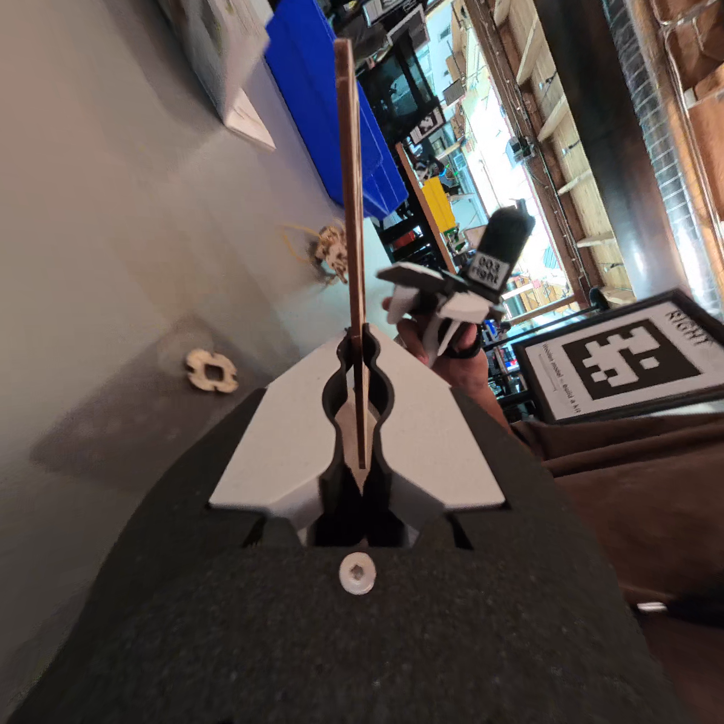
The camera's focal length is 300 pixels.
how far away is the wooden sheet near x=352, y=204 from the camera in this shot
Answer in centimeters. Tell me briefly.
Looking through the camera, the wooden sheet near x=352, y=204 is about 9.7 cm away.
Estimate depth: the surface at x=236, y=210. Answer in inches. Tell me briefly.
The distance from the camera to the surface at x=236, y=210 is 10.1 in.
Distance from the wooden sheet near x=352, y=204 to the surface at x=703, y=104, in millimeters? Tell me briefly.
As the crow flies, the surface at x=703, y=104 to the wooden sheet near x=352, y=204 is 4809 mm.
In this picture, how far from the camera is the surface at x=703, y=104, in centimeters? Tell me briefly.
The range from the camera to the surface at x=703, y=104 is 283.1 cm.
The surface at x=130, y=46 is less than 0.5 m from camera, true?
yes
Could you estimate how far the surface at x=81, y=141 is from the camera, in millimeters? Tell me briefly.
Looking through the camera, the surface at x=81, y=141 is about 157 mm away.
